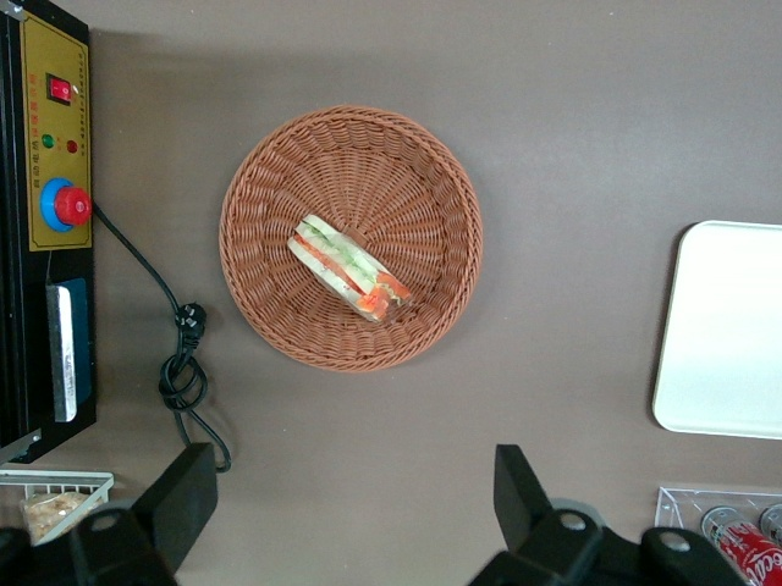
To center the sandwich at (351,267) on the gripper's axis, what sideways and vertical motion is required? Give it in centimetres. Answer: 2.9 cm to the left / 3.1 cm up
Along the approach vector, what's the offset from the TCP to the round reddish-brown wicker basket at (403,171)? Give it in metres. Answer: 0.418 m
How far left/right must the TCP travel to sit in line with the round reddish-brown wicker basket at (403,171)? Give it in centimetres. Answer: 2.6 cm to the right
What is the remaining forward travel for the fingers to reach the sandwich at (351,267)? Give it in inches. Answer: 12.8 in
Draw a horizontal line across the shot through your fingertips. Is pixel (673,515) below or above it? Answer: below
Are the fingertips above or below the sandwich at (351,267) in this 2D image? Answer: below
